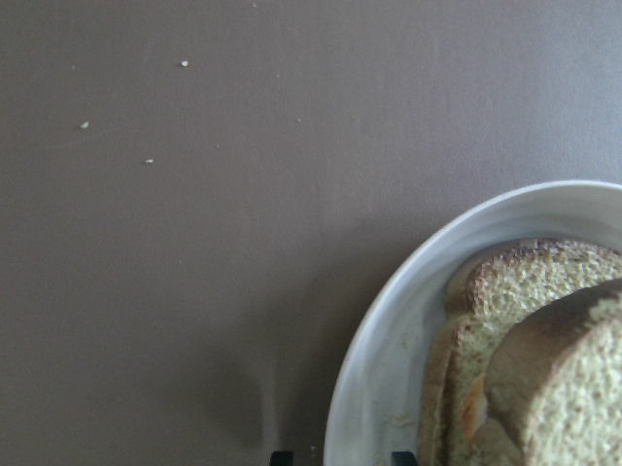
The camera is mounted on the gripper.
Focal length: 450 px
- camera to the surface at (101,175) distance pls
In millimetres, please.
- Approximately 157 millimetres.
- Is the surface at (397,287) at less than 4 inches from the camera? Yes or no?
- No
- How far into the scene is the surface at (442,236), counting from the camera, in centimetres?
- 16.2 centimetres, roughly.
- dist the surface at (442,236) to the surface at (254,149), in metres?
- I'd say 0.076 metres.
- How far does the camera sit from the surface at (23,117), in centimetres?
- Roughly 15.3 centimetres from the viewpoint.
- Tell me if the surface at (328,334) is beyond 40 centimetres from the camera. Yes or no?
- No
